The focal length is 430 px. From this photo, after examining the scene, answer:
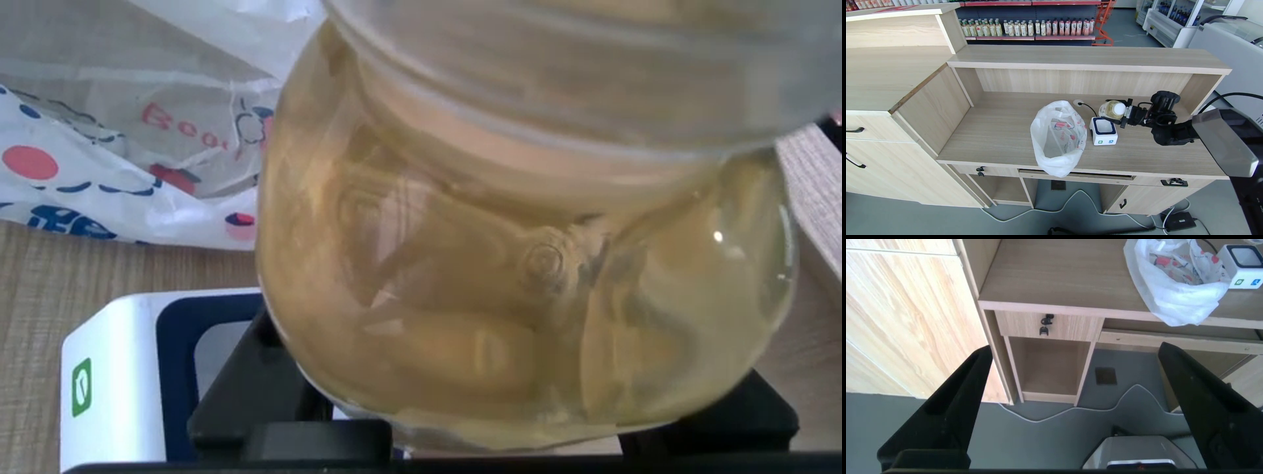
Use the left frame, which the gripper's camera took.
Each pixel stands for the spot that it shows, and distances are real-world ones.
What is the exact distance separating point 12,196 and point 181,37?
17.3 centimetres

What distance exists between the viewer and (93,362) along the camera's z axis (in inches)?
5.60

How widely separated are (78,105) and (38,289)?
4.13 inches

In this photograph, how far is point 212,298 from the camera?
0.523 feet

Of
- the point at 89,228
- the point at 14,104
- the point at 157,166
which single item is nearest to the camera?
the point at 14,104

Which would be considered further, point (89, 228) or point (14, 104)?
point (89, 228)

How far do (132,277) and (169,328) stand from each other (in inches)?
2.88

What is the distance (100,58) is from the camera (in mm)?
239

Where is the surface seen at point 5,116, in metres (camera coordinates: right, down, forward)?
(-0.132, -0.037, 0.134)

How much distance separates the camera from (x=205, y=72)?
0.29m

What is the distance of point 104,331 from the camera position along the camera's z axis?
143 mm

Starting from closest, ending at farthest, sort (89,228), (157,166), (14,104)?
(14,104) → (89,228) → (157,166)

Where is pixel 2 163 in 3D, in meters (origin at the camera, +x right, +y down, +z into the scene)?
(-0.138, -0.023, 0.140)

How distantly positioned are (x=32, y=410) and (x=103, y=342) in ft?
0.14

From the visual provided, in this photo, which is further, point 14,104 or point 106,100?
point 106,100

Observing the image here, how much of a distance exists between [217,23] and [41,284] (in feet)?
0.66

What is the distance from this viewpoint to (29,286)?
16.8cm

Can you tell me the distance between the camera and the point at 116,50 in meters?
0.25

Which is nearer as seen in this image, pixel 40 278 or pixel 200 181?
pixel 40 278

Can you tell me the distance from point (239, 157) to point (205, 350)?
165mm

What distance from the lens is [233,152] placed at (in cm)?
27.8

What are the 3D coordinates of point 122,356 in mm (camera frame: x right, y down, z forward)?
(-96, 41, 137)

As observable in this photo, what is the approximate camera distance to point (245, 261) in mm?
245
